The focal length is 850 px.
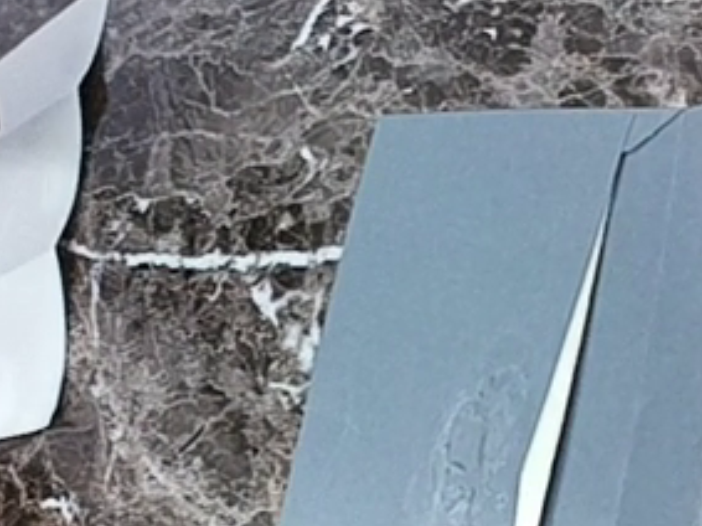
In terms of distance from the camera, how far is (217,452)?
0.298 metres

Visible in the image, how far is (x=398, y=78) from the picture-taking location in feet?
0.971

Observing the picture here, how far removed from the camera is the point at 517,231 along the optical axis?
0.808 feet

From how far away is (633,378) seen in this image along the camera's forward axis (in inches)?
8.35

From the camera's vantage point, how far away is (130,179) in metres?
0.379

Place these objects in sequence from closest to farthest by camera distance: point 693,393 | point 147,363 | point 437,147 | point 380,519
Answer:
point 693,393 < point 380,519 < point 437,147 < point 147,363

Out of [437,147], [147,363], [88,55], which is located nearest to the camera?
[437,147]

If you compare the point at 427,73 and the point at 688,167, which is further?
the point at 427,73

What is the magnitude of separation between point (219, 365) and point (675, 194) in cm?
17.3

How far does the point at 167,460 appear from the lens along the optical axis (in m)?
0.313

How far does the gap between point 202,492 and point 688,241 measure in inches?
7.42

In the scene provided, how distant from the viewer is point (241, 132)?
1.114ft

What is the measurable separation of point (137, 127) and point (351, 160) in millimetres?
137

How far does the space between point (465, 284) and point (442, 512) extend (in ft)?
0.221

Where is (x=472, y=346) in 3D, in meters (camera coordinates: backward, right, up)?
(-0.243, 0.035, -0.024)

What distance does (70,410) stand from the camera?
1.182 feet

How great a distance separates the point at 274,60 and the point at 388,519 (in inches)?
7.49

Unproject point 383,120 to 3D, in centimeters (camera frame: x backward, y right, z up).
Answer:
(-29.2, 1.1, 4.9)

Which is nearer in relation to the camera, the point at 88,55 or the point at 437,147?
the point at 437,147

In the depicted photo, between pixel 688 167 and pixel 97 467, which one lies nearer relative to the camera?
pixel 688 167

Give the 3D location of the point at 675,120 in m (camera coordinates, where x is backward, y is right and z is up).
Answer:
(-0.227, 0.091, 0.041)

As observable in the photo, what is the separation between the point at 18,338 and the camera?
400mm

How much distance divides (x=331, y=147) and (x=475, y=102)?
59mm
